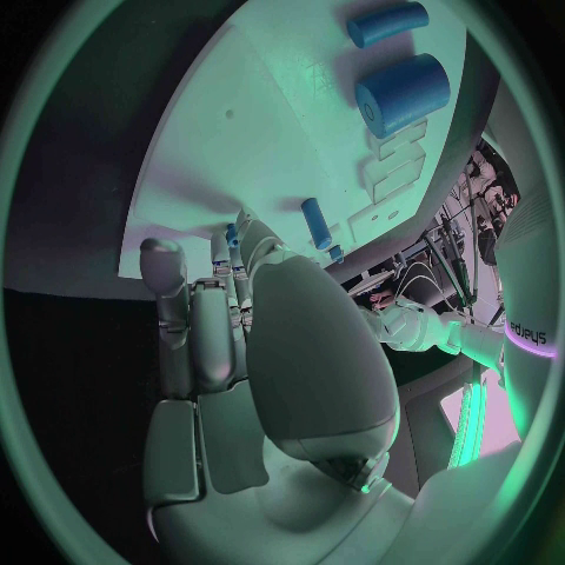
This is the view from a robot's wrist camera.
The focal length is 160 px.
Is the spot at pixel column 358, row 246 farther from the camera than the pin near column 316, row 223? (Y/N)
Y
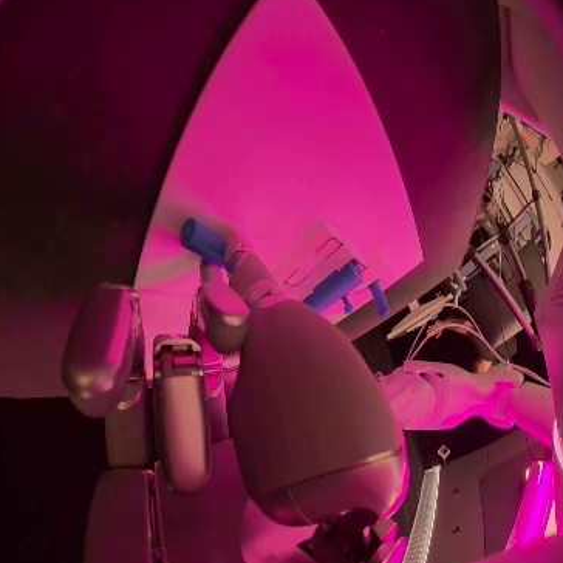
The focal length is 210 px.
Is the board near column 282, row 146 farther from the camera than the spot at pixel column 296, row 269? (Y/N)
N
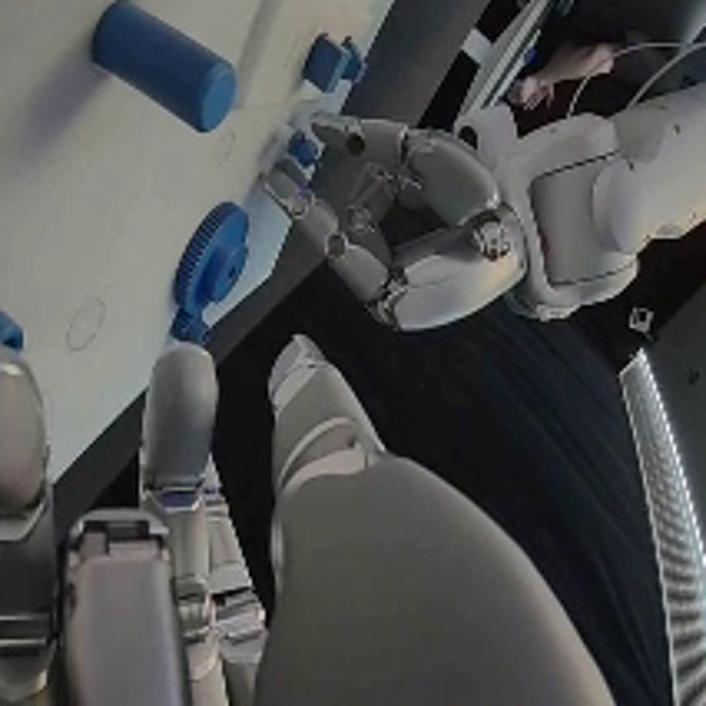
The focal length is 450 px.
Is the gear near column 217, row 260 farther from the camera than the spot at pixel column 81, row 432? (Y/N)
Y
